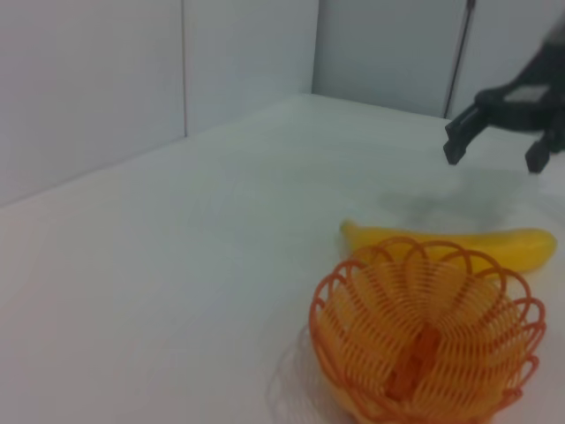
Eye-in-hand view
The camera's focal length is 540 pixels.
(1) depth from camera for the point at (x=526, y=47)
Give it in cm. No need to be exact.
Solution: 82 centimetres
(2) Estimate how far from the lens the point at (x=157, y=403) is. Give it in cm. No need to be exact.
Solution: 31 centimetres
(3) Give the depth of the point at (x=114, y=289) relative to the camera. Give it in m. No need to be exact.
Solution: 0.41 metres
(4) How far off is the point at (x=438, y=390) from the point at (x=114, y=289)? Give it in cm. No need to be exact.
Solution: 24 centimetres
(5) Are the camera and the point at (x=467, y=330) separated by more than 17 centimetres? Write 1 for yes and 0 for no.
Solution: 1
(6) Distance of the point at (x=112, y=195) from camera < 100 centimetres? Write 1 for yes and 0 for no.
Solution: 1
